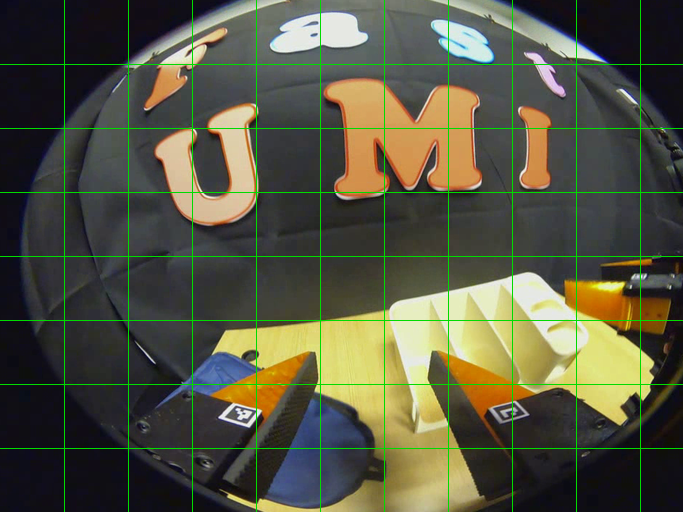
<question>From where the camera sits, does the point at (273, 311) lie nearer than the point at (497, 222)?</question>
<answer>No</answer>
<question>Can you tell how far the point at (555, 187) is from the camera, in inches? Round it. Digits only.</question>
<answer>19</answer>
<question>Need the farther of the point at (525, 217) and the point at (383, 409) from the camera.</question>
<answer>point at (525, 217)</answer>
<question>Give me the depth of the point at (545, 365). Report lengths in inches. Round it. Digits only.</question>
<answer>9</answer>
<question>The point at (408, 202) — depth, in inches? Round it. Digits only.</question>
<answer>20</answer>
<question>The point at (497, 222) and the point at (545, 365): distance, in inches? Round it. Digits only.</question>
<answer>18</answer>
